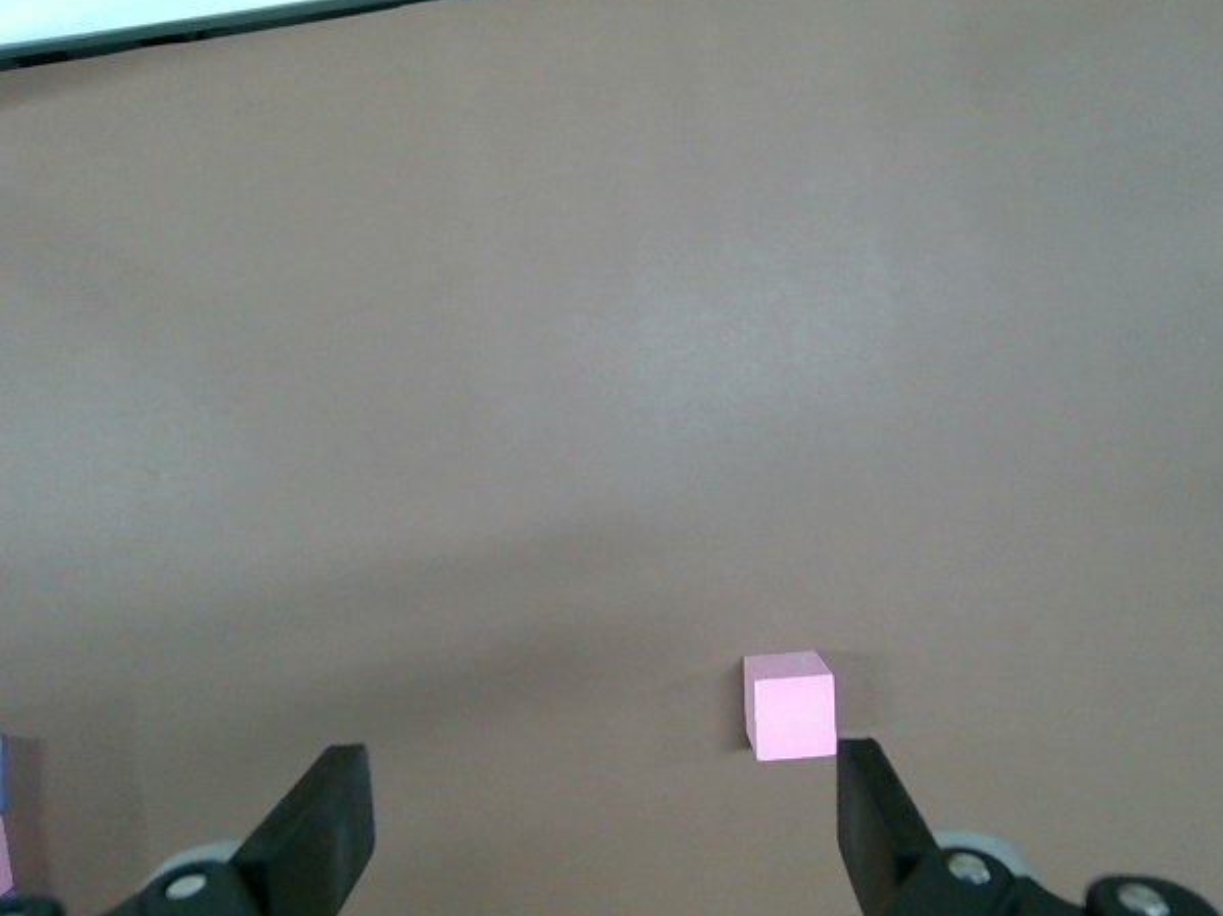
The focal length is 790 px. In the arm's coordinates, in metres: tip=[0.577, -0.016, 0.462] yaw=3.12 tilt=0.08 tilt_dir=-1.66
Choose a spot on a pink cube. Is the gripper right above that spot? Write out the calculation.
Pink cube: at (790, 706)
Where the gripper would land: (637, 518)
Error right in the image ≈ 0.112 m
Error up in the image ≈ -0.136 m
Image right, in the arm's axes = (cos(yaw), sin(yaw)) = (cos(3.12), sin(3.12)) = (-1.000, 0.022)
Image up, in the arm's axes = (-sin(yaw), cos(yaw)) = (-0.022, -1.000)
Move = error right * image right + error up * image up = 0.112 * (-1.000, 0.022) + (-0.136) * (-0.022, -1.000) = (-0.109, 0.138) m
New position = tip + move = (0.577, -0.016) + (-0.109, 0.138) = (0.468, 0.122) m
Length of the move = sqrt((-0.109)^2 + 0.138^2) = 0.176 m
Lined up (within 0.02 m)? 0.176 >= 0.02, so no
